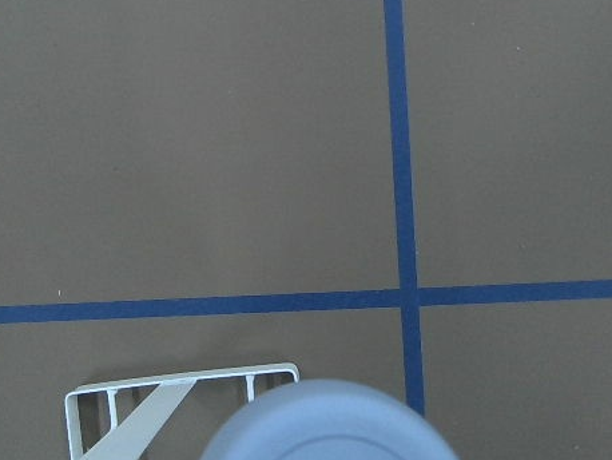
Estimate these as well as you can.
Question: the depth at point (x=573, y=254), in meters? Tell me briefly.
Answer: Maybe 0.347 m.

Question: need distance point (x=573, y=254) to point (x=444, y=234)
(in meters) Answer in a sentence.
Answer: I get 0.071 m.

Question: how far is it point (x=301, y=11) to point (x=171, y=161)
(in meters) Tell me briefly.
Answer: ~0.113 m

Question: How much distance separates the camera from point (x=239, y=301), in meters? Tell me briefly.
Answer: 0.354 m.

Question: Say how far point (x=555, y=316) is from point (x=217, y=68). (in meters) Tell me briefly.
Answer: Straight line: 0.234 m.

